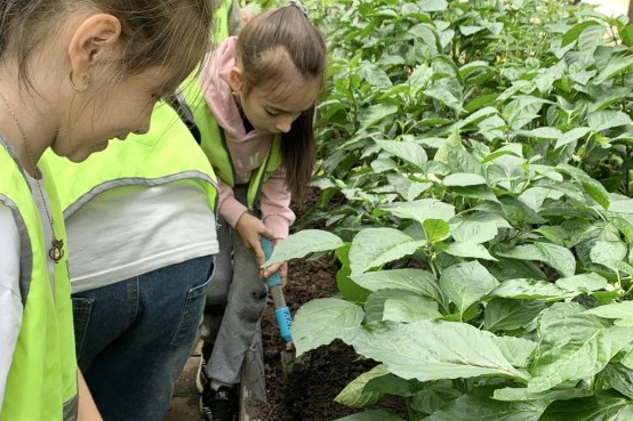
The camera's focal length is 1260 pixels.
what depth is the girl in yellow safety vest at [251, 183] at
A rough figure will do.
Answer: It's about 2.2 metres away.
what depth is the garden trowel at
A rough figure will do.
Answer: It's about 2.3 metres away.
